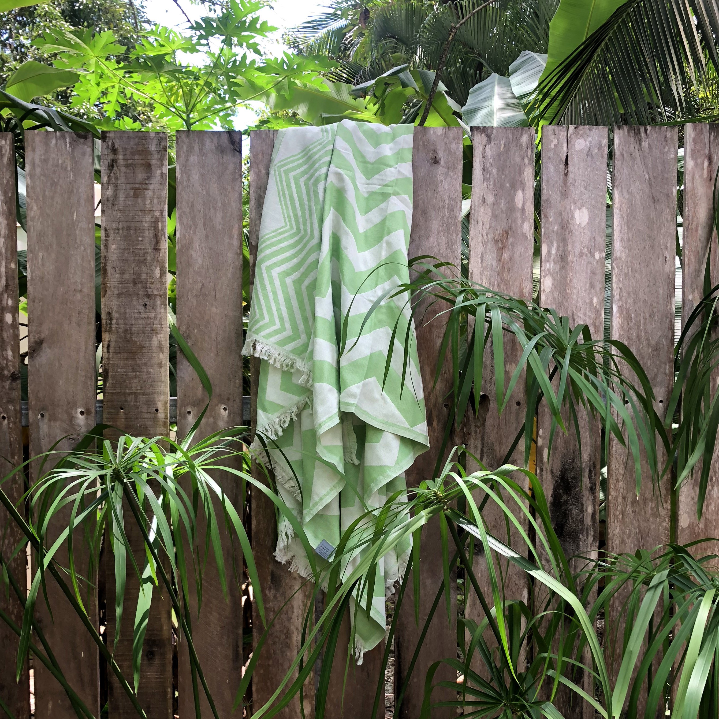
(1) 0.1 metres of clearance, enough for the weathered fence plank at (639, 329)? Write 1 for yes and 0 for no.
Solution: 0
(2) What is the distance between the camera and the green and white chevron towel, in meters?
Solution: About 2.18 metres
